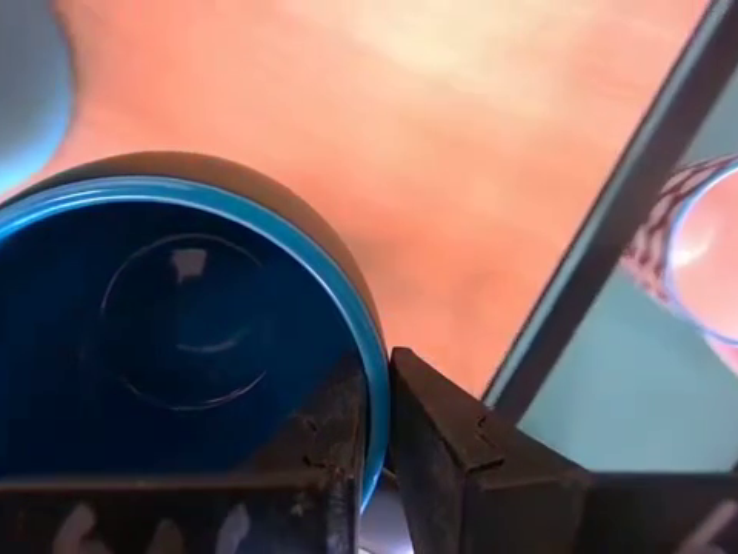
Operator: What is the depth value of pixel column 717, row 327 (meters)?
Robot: 0.240 m
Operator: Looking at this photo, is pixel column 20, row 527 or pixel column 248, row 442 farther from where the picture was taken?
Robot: Pixel column 248, row 442
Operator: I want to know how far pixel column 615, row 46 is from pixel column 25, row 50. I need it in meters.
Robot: 0.202 m
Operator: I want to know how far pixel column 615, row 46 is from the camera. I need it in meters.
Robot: 0.173 m
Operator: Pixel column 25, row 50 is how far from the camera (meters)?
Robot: 0.163 m
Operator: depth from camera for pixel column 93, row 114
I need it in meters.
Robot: 0.195 m
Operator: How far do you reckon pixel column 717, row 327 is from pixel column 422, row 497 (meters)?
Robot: 0.225 m
